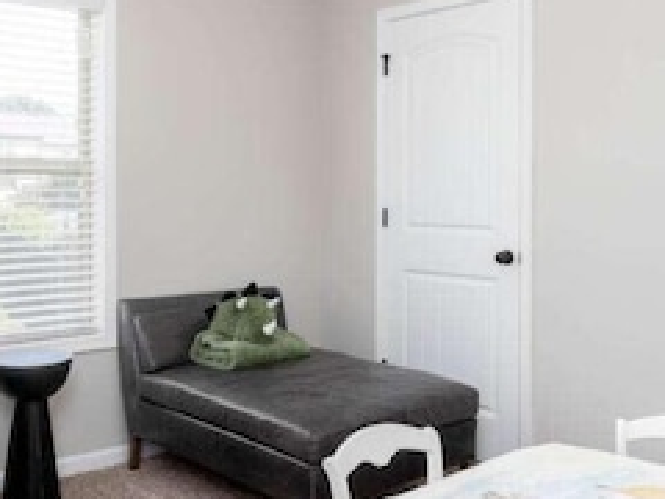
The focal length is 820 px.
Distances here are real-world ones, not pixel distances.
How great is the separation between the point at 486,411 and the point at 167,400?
4.74 feet

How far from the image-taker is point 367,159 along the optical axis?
4.35m

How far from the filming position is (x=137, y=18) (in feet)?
12.3

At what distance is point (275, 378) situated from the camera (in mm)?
3479

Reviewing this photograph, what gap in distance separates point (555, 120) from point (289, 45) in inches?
61.8

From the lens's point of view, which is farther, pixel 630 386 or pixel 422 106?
pixel 422 106

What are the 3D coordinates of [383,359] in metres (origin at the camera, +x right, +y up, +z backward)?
(0.25, -0.56, -4.30)

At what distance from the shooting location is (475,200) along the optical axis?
12.6ft

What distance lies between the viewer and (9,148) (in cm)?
343

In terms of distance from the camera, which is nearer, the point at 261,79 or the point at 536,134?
the point at 536,134

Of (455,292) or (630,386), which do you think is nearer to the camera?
(630,386)

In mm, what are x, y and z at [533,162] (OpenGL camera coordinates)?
(861, 384, -3607)

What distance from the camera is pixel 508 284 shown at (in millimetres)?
3732

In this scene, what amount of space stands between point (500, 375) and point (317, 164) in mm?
1549

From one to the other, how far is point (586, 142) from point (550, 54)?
1.37 ft

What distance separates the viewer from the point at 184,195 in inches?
157

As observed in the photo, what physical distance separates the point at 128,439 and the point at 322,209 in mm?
1624

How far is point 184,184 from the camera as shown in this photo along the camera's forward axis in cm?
398

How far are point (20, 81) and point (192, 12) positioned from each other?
0.94 meters

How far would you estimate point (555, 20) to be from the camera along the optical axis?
138 inches

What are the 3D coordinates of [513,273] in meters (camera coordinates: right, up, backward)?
(0.80, -0.10, -3.71)
